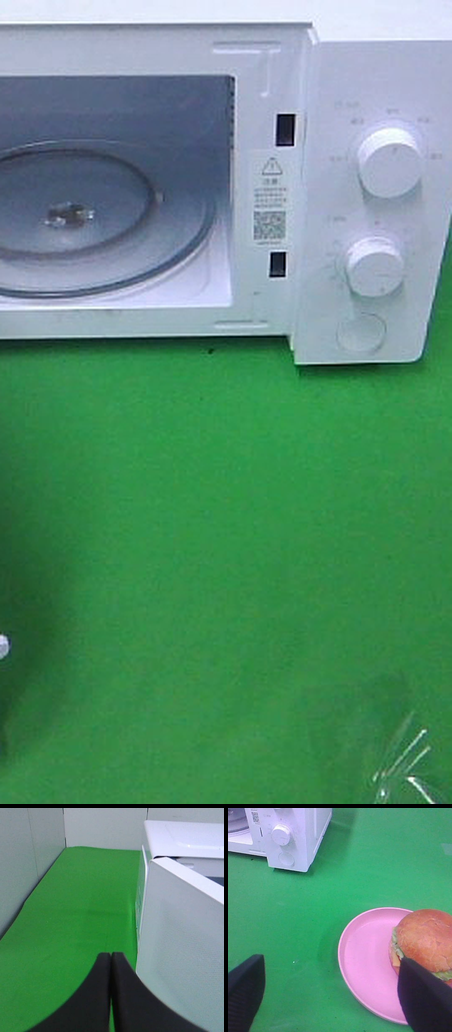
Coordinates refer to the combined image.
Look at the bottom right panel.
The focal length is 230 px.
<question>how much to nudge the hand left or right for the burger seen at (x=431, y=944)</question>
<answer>right by 12.3 centimeters</answer>
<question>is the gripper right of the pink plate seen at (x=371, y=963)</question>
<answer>no</answer>
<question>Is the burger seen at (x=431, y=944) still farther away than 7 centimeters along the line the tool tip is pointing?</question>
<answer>yes</answer>
